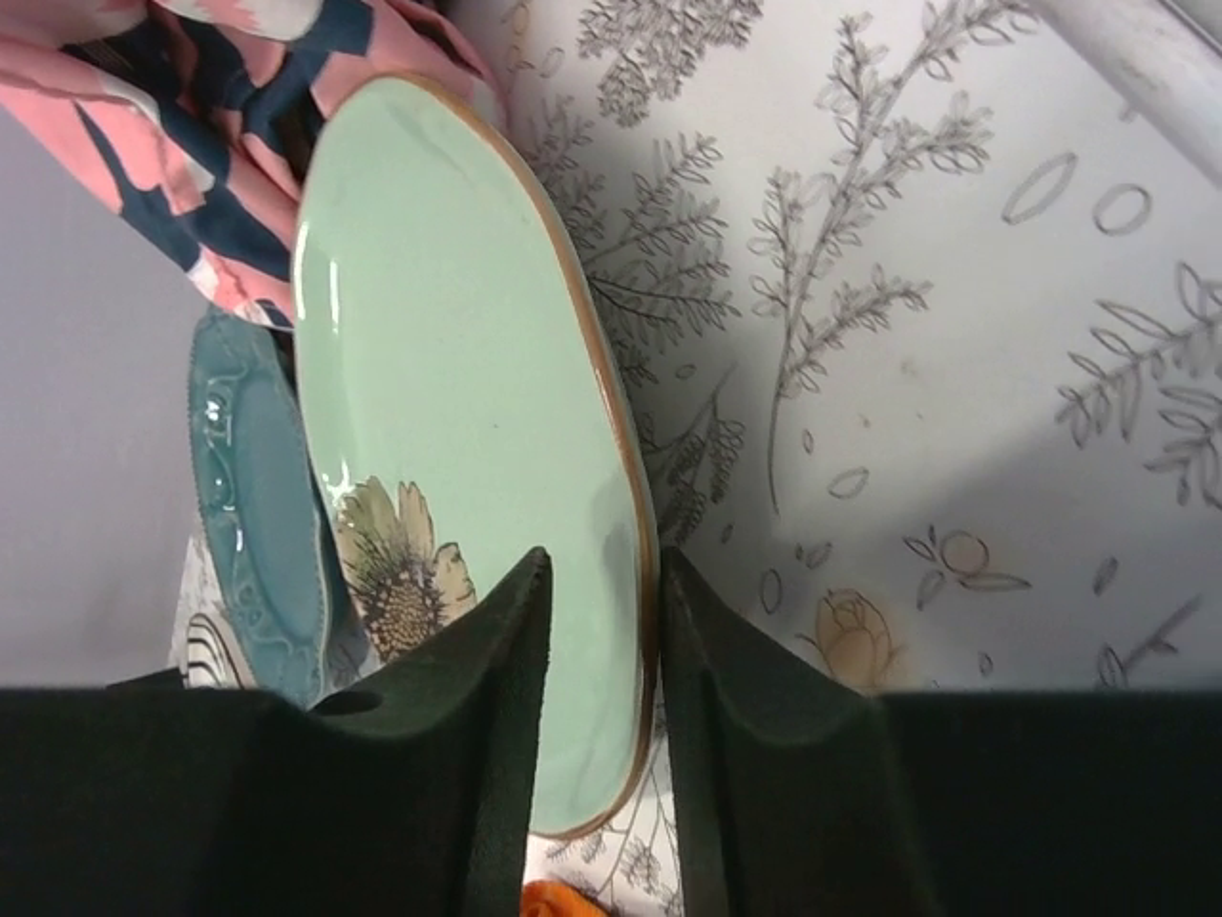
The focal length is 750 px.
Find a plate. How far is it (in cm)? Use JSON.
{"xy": [472, 440], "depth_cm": 20.8}
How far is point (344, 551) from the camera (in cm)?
27.4
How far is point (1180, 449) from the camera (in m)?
0.098
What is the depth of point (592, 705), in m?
0.179
